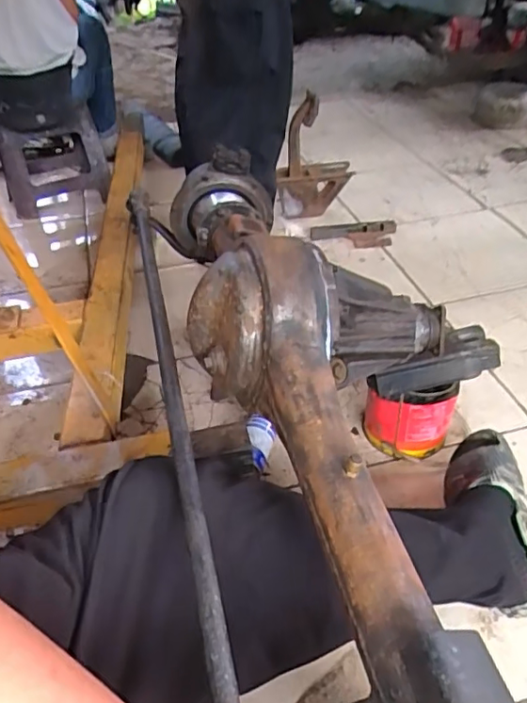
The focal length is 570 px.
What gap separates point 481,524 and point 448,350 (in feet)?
0.929

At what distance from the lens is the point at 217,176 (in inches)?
40.26

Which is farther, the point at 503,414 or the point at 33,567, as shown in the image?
the point at 503,414

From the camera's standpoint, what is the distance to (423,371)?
0.887 metres

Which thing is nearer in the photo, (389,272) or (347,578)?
(347,578)

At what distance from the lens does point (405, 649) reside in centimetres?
44.3

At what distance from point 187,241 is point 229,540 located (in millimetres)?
674

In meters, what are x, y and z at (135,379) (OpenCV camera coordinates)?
(-0.274, 0.059, 1.207)

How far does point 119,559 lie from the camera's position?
19.97 inches

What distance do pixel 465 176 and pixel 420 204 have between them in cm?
31.5

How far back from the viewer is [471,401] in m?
1.086

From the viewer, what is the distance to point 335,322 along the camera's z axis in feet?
2.387

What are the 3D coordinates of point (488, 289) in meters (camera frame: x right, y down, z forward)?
(0.549, -0.150, 1.376)

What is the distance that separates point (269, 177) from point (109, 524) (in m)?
0.962

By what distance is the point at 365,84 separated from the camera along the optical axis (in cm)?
261.0

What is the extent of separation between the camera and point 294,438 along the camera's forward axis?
25.21 inches

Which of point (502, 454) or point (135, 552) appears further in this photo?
point (502, 454)

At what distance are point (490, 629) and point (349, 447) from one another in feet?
1.280

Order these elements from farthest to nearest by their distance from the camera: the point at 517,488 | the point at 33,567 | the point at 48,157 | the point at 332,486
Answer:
the point at 48,157 > the point at 517,488 > the point at 332,486 > the point at 33,567

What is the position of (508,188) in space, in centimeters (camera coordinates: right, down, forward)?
(75.8, -50.2, 174.8)

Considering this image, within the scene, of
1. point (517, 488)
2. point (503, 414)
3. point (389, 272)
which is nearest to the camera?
point (517, 488)

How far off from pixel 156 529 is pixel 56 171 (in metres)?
1.604

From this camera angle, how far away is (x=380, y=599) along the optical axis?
48.2cm
